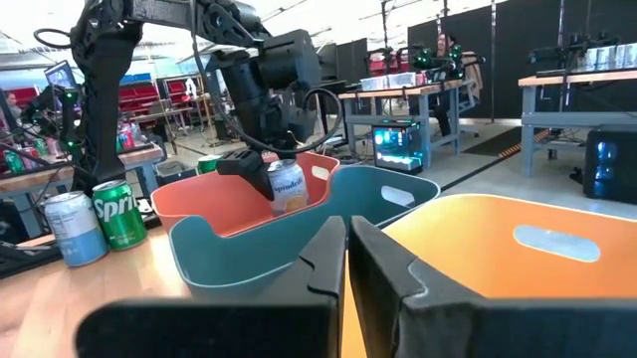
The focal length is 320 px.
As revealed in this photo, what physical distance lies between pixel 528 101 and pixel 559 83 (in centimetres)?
32.7

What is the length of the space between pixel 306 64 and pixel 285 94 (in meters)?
0.05

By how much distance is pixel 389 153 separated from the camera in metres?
3.55

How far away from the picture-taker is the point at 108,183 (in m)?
0.59

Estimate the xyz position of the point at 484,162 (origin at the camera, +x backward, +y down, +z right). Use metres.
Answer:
(-3.393, -0.172, 1.749)

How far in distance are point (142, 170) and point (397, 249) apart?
2.21 m

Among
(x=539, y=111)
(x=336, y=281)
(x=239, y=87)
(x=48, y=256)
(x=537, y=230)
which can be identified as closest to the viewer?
(x=336, y=281)

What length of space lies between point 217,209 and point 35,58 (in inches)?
213.92

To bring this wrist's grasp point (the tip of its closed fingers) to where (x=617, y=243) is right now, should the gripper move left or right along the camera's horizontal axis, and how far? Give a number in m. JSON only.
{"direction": "right", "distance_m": 0.199}

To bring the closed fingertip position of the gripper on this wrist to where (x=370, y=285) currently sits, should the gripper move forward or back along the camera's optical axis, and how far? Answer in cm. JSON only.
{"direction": "back", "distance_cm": 2.6}

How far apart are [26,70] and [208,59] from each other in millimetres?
5436

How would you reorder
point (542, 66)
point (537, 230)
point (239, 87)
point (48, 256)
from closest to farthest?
1. point (537, 230)
2. point (239, 87)
3. point (48, 256)
4. point (542, 66)

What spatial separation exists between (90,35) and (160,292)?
392 mm

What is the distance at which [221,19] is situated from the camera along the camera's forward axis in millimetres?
403

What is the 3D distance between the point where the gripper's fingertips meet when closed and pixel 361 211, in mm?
370

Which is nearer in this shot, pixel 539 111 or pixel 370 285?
pixel 370 285

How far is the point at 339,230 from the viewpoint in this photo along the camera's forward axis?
3.67 inches

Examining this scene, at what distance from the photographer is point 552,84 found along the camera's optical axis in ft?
9.50

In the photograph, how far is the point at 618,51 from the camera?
2.62 m

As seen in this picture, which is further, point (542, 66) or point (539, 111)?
point (542, 66)

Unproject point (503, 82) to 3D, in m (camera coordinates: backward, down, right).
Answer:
(-4.364, -1.313, 2.513)

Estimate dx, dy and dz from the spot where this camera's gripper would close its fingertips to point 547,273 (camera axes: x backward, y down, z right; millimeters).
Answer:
(-148, 57, 173)

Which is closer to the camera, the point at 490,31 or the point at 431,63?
the point at 431,63

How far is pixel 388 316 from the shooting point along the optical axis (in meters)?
0.07

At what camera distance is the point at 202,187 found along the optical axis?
548 mm

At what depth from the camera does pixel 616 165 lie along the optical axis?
2.31 metres

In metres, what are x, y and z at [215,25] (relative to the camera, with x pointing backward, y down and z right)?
(-0.410, -0.195, -0.129)
